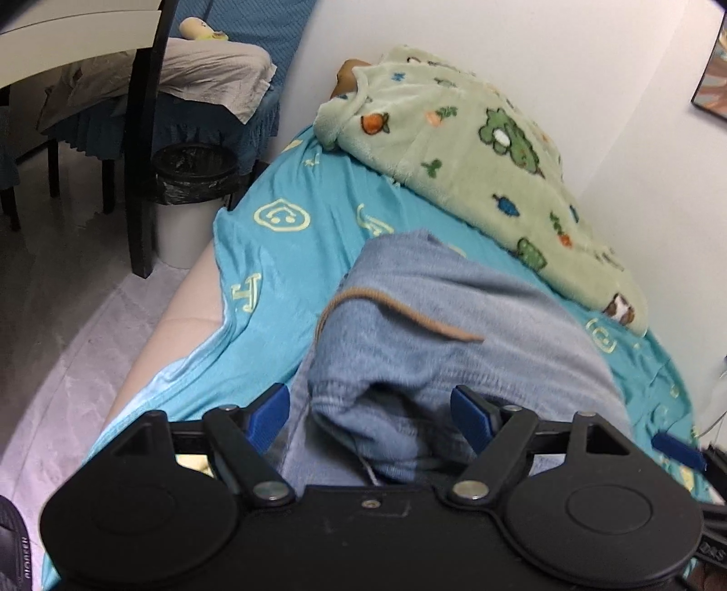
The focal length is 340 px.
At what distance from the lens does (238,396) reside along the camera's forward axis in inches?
8.65

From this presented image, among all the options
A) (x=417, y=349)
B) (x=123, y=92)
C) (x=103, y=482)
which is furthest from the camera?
(x=123, y=92)

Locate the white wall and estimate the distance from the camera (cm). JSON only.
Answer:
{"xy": [545, 46], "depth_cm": 79.3}

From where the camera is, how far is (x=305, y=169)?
0.52 meters

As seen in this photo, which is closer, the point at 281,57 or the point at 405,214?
the point at 405,214

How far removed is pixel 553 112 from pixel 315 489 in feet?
4.52

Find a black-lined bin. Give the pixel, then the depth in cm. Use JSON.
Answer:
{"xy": [191, 181], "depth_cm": 61.3}

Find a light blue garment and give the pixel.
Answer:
(454,328)

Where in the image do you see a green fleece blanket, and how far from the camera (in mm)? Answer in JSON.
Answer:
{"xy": [477, 150], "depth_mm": 591}

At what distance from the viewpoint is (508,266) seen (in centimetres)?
54.8

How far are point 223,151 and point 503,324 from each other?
2.630 feet

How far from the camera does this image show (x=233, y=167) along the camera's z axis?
0.70 metres

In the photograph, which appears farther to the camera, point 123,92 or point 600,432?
point 123,92

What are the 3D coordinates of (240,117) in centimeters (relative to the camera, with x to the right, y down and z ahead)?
(-28.8, -42.9, 61.5)

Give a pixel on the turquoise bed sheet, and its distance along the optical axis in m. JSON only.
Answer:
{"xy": [291, 254], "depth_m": 0.351}

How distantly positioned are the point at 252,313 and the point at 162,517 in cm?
24.6

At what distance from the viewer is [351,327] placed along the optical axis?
0.19 meters

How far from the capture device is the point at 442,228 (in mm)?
537

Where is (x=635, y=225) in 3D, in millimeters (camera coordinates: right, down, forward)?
(911, -302, 876)

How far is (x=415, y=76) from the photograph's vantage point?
65.8cm

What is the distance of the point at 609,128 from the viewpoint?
95.6 cm

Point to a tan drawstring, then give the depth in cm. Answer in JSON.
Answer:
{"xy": [409, 313], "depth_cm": 20.0}

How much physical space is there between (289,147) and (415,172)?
295 mm
